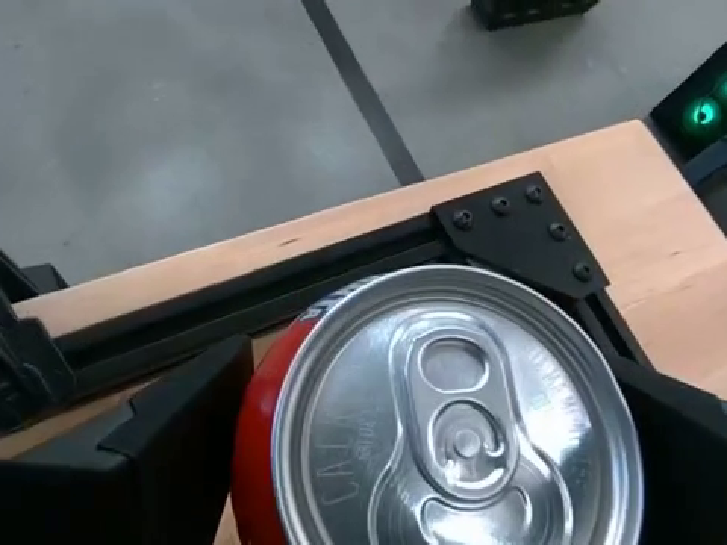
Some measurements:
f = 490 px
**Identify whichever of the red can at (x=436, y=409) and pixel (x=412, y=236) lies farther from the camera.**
pixel (x=412, y=236)

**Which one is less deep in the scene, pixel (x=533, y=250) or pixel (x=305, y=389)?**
pixel (x=305, y=389)

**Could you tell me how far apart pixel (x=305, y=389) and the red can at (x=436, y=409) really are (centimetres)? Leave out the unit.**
1.8

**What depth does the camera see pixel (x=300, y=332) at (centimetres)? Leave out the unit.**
7.7

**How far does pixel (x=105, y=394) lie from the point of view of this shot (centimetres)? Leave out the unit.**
16.7

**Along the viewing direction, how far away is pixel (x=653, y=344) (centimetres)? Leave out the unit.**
21.5

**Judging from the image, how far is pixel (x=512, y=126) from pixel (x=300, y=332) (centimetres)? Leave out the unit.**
148.4

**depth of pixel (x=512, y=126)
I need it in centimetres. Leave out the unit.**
142.3

